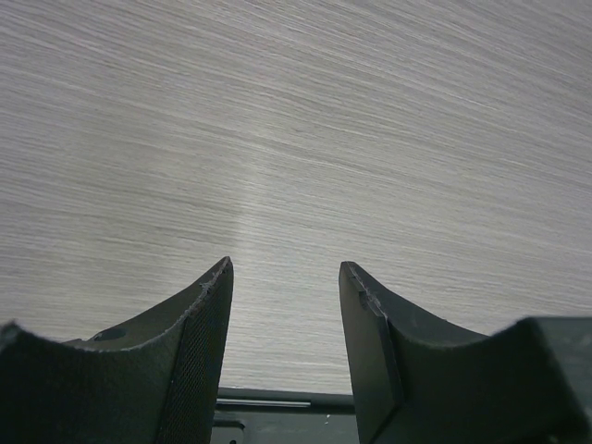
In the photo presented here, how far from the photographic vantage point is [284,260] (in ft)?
1.120

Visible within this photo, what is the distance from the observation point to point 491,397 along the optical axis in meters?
0.046

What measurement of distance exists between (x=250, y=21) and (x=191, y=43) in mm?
57

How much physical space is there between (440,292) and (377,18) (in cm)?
29.1

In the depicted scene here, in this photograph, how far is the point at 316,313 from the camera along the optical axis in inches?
13.94

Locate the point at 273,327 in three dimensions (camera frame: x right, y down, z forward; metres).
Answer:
(-0.022, 0.098, 0.342)

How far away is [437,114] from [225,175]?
0.232 meters

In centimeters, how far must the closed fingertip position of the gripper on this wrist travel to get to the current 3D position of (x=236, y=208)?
18.6

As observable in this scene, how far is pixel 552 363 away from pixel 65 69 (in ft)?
1.139

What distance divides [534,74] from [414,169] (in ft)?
0.644

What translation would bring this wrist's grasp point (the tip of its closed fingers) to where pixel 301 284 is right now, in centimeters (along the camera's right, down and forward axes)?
(0.7, 3.9, 19.8)

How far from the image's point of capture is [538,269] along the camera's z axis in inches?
17.13

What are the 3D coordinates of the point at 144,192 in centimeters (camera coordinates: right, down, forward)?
(-12.7, -2.6, 30.3)

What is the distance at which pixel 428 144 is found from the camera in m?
0.380

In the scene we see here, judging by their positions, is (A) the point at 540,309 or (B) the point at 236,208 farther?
(A) the point at 540,309

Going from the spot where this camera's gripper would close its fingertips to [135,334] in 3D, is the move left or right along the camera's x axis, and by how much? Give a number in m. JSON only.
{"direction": "left", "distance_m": 0.031}

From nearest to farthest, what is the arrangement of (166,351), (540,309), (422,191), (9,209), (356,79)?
(166,351)
(9,209)
(356,79)
(422,191)
(540,309)

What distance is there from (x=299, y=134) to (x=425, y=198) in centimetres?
15.1

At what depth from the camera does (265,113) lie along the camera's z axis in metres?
0.328

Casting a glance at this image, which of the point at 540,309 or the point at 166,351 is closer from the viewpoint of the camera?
the point at 166,351

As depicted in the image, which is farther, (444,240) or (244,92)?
(444,240)

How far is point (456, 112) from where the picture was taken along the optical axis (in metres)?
0.388

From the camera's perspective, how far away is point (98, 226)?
294mm

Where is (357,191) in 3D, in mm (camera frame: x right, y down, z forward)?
(60, -32, 359)

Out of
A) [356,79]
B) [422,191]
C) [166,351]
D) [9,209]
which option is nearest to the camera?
[166,351]

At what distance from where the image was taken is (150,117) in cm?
30.1

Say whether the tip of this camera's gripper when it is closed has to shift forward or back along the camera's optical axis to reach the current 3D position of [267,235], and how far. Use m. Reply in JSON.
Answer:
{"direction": "forward", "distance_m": 0.186}
